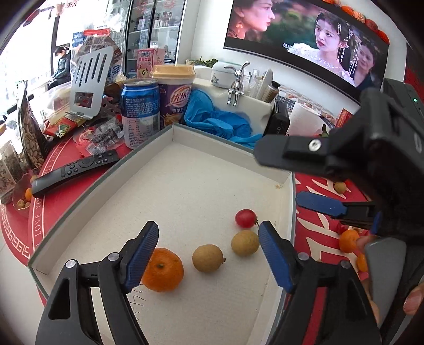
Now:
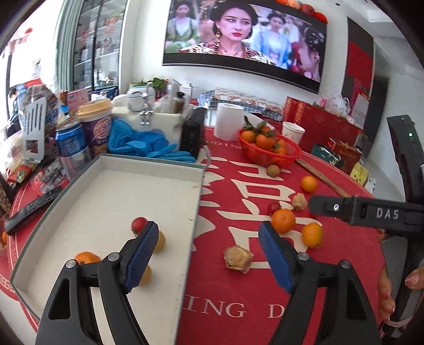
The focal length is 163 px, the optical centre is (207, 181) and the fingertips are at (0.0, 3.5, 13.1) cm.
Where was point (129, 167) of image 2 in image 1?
[208, 147]
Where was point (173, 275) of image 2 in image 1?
[256, 281]
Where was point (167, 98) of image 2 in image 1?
[259, 84]
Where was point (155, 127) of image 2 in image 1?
[241, 110]
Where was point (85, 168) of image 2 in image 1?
[154, 135]
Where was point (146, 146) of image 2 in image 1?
[231, 128]
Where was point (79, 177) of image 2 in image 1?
[146, 145]
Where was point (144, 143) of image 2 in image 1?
[228, 124]
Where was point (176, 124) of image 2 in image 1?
[265, 114]
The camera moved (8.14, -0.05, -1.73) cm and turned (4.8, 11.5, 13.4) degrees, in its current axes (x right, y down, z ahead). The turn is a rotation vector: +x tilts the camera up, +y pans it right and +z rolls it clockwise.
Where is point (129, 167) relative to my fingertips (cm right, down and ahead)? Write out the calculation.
Match in image 1: (208, 147)
Lens distortion: too large to triangulate
Depth by eye ≈ 27.7 cm
Right of the camera ≈ -14.4 cm
Down from the camera ≈ -2.6 cm
From the fingertips = (right, down, depth) − fingertips = (-14.4, -2.6, 27.7) − (0.0, 3.5, 13.1) = (-14.4, -6.1, 14.6) cm
Between the fingers? no
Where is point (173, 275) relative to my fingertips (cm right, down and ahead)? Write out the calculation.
Match in image 1: (256, 281)
Lens distortion: too large to triangulate
Depth by eye ≈ 15.2 cm
Right of the camera ≈ -3.7 cm
Down from the camera ≈ 10.0 cm
From the fingertips = (right, down, depth) − fingertips = (-3.7, 10.0, 15.2) − (0.0, 3.5, 13.1) = (-3.7, 6.5, 2.1) cm
Between the fingers? no
